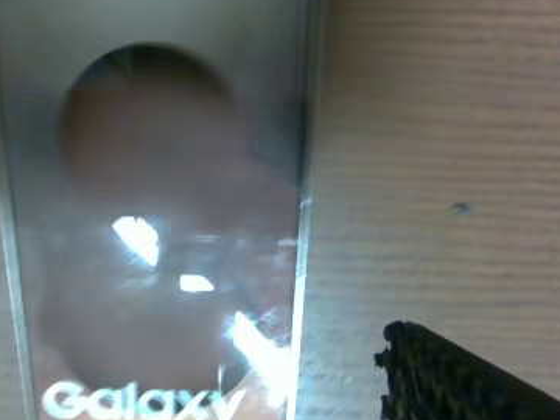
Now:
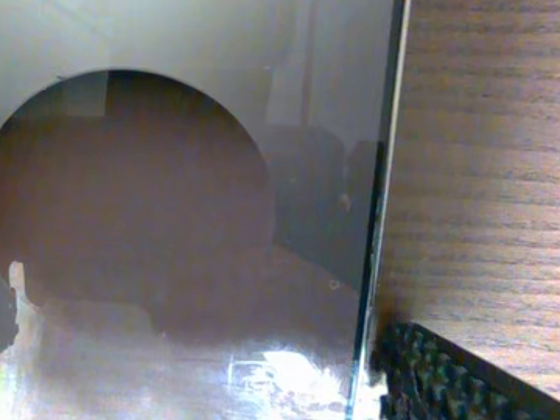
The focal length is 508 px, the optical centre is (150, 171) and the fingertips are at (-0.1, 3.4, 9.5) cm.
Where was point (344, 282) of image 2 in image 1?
[287, 181]
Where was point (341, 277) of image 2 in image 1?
[285, 179]
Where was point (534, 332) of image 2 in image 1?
[421, 229]
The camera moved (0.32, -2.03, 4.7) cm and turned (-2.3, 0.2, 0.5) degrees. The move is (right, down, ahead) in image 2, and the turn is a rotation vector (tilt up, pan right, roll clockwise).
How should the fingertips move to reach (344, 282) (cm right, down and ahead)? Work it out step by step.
In image 1: (287, 181)
Lens distortion: small
With the camera's turn undone = (287, 181) rotated by (2.3, -0.2, -0.5) degrees = (285, 159)
Shift in y = 159 - 282 = -123 px
Pixels from centre = 159 - 171 = -12 px
Depth = (focal length * move down - pixels from centre * move ahead) / shift = (508 * (-2.03) - (-12) * 4.7) / (-123) = (-1031.24 - (-56.4)) / (-123) = -974.84 / (-123) = 7.9 cm
Right of the camera = (x - centre x) * depth / focal length = (344 - 150) * 7.9 / 508 = 3.0 cm
Down from the camera = (y - centre y) * depth / focal length = (282 - 171) * 7.9 / 508 = 1.7 cm
From the fingertips = (right, down, depth) - fingertips = (3.0, 1.7, 7.9) - (-0.1, 3.4, 9.5) = (3.1, -1.7, -1.6) cm
Between the fingers? no
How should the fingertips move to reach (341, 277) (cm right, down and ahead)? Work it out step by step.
In image 1: (285, 179)
Lens distortion: small
With the camera's turn undone = (285, 179) rotated by (2.3, -0.2, -0.5) degrees = (283, 157)
Shift in y = 157 - 277 = -120 px
Pixels from centre = 157 - 171 = -14 px
Depth = (focal length * move down - pixels from centre * move ahead) / shift = (508 * (-2.03) - (-14) * 4.7) / (-120) = (-1031.24 - (-65.8)) / (-120) = -965.44 / (-120) = 8.0 cm
Right of the camera = (x - centre x) * depth / focal length = (341 - 150) * 8.0 / 508 = 3.0 cm
Down from the camera = (y - centre y) * depth / focal length = (277 - 171) * 8.0 / 508 = 1.7 cm
From the fingertips = (right, down, depth) - fingertips = (3.0, 1.7, 8.0) - (-0.1, 3.4, 9.5) = (3.1, -1.7, -1.5) cm
Between the fingers? no
